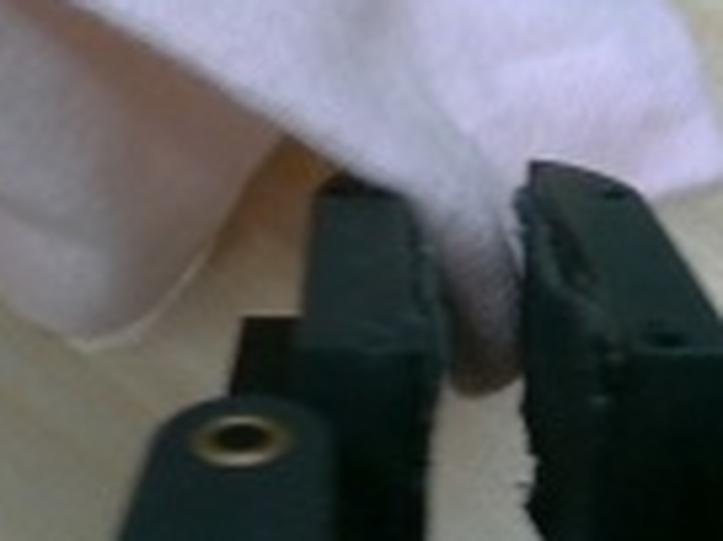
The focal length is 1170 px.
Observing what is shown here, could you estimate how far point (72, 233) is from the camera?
134mm

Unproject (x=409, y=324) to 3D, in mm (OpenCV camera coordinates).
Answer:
(3, 3, 77)

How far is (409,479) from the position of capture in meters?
0.074

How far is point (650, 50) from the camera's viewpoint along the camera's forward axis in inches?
5.21

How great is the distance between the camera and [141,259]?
0.463 ft

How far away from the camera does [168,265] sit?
14.6cm

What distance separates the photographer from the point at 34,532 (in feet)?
0.457

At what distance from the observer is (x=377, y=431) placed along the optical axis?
7.4cm

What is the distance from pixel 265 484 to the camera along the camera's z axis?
6.5 centimetres

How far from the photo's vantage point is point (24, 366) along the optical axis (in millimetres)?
148

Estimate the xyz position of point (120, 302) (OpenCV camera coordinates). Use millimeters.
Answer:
(-30, 4, 146)

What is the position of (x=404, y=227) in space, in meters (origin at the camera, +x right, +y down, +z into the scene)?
(0.003, -0.003, 0.091)
